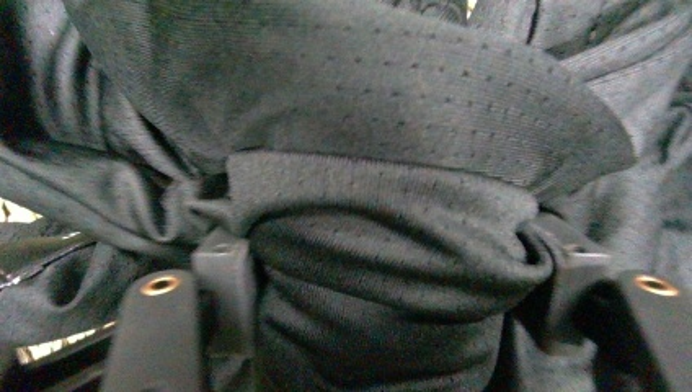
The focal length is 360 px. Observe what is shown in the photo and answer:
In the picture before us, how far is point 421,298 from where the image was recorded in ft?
0.227

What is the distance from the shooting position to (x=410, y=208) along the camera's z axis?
6.6 centimetres

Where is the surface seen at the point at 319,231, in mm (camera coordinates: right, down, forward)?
(-5, 7, 69)

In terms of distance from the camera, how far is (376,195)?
0.216ft

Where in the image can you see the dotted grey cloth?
(384,270)

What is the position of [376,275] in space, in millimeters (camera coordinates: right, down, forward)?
(6, 15, 70)

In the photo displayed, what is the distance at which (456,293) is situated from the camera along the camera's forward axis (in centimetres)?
6.9

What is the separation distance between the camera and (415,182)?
0.066 meters

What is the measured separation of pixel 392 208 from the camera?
0.066 metres

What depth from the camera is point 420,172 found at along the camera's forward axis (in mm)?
66

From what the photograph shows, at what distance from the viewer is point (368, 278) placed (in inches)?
2.75
